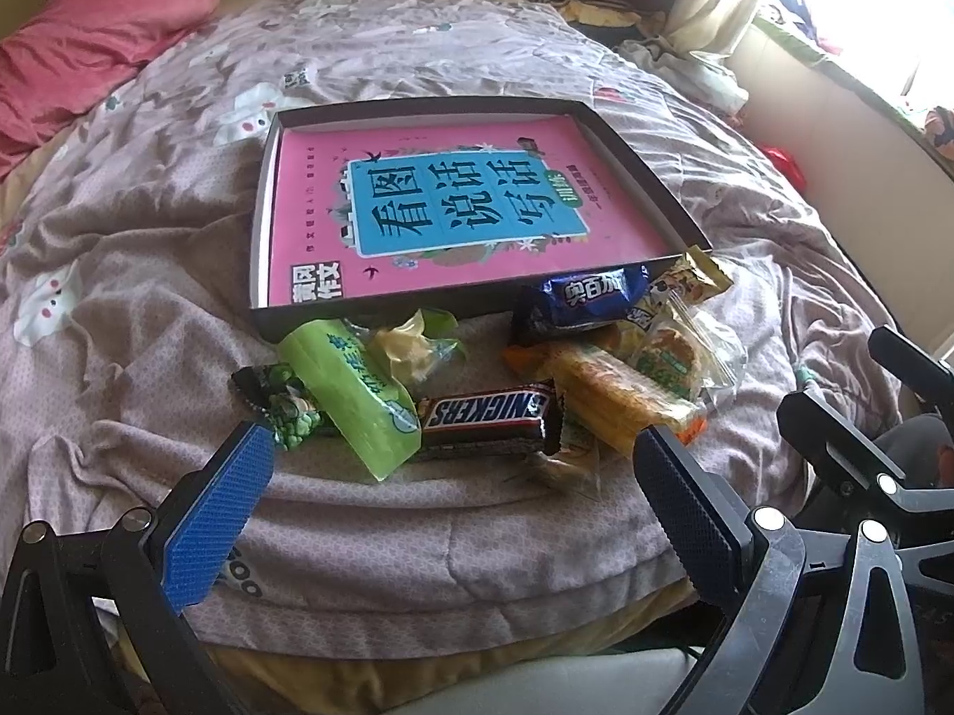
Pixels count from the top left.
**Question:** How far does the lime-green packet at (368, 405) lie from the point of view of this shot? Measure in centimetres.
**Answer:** The lime-green packet at (368, 405) sits about 18.3 centimetres away.

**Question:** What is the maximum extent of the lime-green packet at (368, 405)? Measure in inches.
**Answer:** Somewhere around 3.1 inches.

